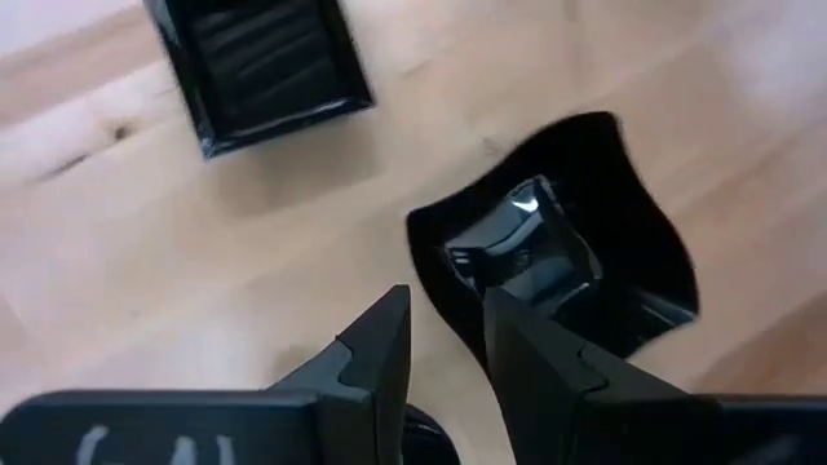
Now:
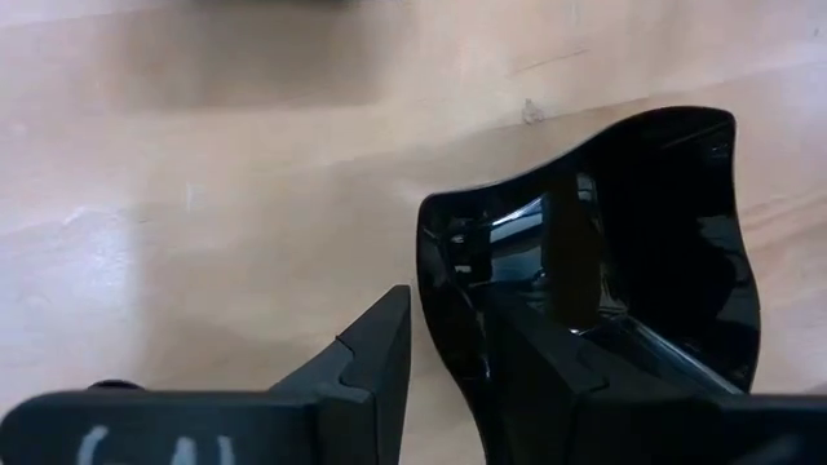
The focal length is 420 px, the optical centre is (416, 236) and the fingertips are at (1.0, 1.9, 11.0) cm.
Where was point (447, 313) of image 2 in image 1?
[461, 308]
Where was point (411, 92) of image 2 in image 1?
[401, 158]
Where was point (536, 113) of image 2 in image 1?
[493, 145]
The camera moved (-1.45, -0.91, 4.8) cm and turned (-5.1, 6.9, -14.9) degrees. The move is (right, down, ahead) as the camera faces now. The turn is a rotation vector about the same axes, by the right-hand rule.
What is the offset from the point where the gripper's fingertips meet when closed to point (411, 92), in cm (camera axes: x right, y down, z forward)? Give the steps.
Match in image 1: (401, 158)
Lens distortion: small
Corrected for the turn = (401, 158) rotated by (5.1, -6.9, 14.9) degrees = (376, 110)
Shift in x = 376 - 411 = -35 px
Pixels from centre = 376 - 416 = -40 px
Depth = (focal length * move right - pixels from centre * move ahead) / shift = (420 * (-1.45) - (-40) * 4.8) / (-35) = (-609 - (-192)) / (-35) = -417 / (-35) = 11.9 cm
Right of the camera = (x - centre x) * depth / focal length = (411 - 416) * 11.9 / 420 = -0.1 cm
Down from the camera = (y - centre y) * depth / focal length = (92 - 236) * 11.9 / 420 = -4.1 cm
From the fingertips = (right, down, depth) - fingertips = (-0.1, -4.1, 11.9) - (1.0, 1.9, 11.0) = (-1.1, -6.0, 0.9) cm
Between the fingers? no
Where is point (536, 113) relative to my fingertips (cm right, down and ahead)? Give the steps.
Match in image 1: (493, 145)
Lens distortion: small
Corrected for the turn = (493, 145) rotated by (5.1, -6.9, 14.9) degrees = (469, 124)
Shift in x = 469 - 536 = -67 px
Pixels from centre = 469 - 416 = 53 px
Depth = (focal length * move right - pixels from centre * move ahead) / shift = (420 * (-1.45) - 53 * 4.8) / (-67) = (-609 - 254.4) / (-67) = -863.4 / (-67) = 12.9 cm
Right of the camera = (x - centre x) * depth / focal length = (536 - 416) * 12.9 / 420 = 3.7 cm
Down from the camera = (y - centre y) * depth / focal length = (113 - 236) * 12.9 / 420 = -3.8 cm
From the fingertips = (right, down, depth) - fingertips = (3.7, -3.8, 12.9) - (1.0, 1.9, 11.0) = (2.7, -5.7, 1.9) cm
Between the fingers? no
